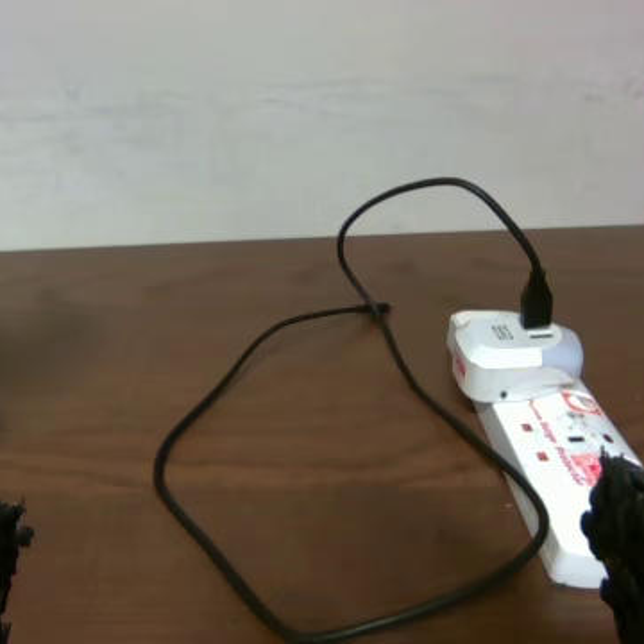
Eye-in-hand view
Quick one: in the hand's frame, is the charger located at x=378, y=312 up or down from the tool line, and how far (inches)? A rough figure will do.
down: 5 in
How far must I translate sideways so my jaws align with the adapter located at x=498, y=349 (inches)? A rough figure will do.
right: 5 in
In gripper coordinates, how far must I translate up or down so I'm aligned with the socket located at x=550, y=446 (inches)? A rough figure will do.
down: 4 in
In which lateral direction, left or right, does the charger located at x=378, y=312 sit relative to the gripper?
right
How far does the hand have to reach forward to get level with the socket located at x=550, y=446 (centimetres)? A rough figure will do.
around 17 cm
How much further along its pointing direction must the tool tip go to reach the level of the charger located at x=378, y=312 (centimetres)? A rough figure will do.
around 36 cm
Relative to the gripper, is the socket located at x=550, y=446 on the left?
nope
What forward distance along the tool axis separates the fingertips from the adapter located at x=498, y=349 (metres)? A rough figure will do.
around 0.22 m
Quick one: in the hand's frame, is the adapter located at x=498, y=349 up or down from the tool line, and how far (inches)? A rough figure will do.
down: 3 in
